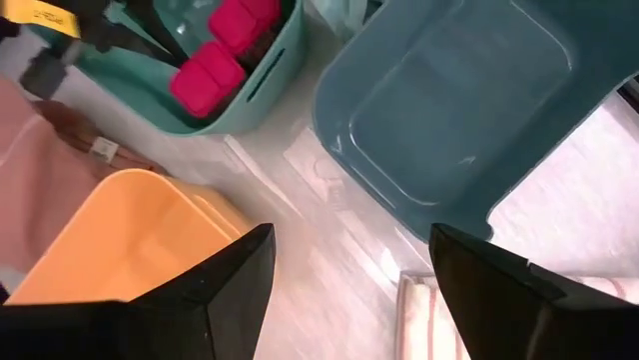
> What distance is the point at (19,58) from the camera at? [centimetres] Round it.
Measured from the camera, the point at (19,58) is 43 cm away.
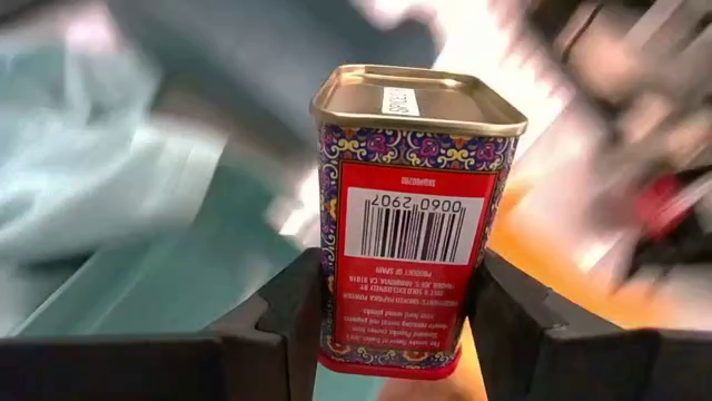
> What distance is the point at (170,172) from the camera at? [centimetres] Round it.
Measured from the camera, the point at (170,172) is 20 cm away.
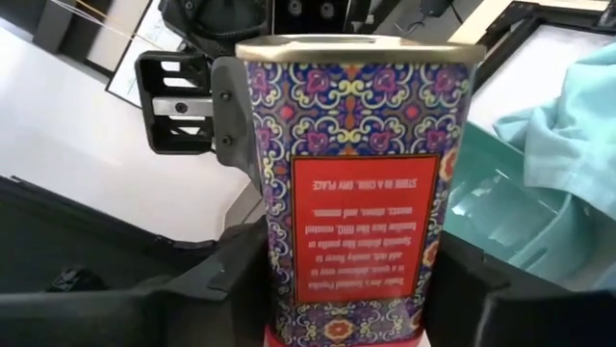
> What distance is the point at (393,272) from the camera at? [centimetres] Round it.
Measured from the camera, the point at (393,272) is 8 cm away.
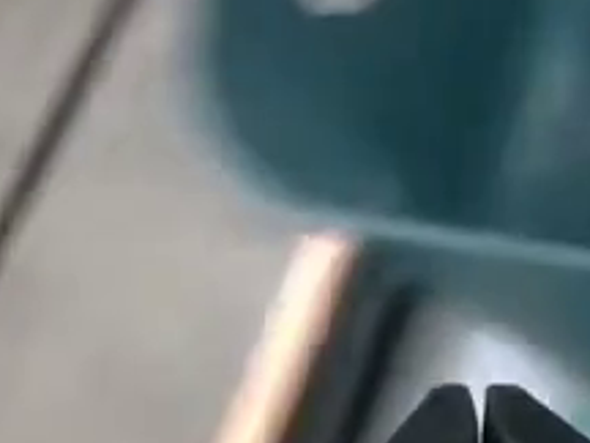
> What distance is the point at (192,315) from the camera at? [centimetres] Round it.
Measured from the camera, the point at (192,315) is 143 cm away.
